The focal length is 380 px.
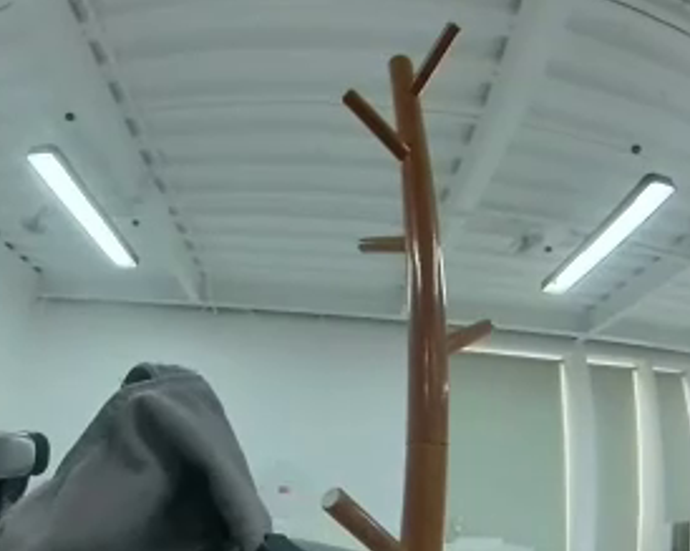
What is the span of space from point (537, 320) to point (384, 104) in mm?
2774

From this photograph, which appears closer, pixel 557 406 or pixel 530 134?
pixel 530 134

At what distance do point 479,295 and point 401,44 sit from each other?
2501 millimetres

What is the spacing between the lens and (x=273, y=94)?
1.88m

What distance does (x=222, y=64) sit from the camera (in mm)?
1707

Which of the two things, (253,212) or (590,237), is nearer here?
(590,237)

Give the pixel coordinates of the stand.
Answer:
[424,340]

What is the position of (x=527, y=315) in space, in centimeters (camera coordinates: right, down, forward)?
(181.7, 34.9, 375.7)

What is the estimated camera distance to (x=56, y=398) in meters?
2.90

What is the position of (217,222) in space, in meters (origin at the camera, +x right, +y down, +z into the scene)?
(-0.931, -0.418, 2.762)

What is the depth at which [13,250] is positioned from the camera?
9.683 feet

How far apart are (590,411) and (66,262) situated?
556.4 centimetres

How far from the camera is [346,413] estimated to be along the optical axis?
3.24 meters

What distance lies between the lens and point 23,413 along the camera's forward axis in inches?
108.44

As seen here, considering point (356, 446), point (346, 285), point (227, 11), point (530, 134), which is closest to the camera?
point (227, 11)

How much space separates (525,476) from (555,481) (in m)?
0.35

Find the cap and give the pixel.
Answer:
[129, 459]

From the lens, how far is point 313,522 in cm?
272.7

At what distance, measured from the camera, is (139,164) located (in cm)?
213.5
